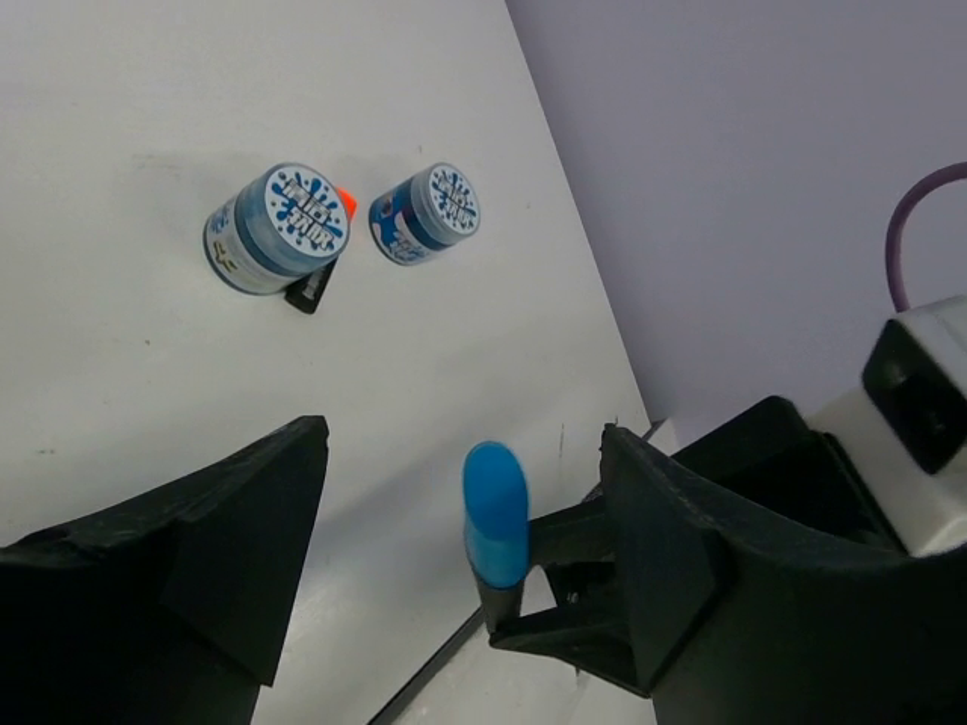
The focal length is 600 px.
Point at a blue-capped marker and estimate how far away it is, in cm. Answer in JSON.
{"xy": [494, 484], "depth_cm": 14.5}
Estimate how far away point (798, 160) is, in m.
0.687
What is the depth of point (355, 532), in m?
0.417
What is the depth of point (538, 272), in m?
0.691
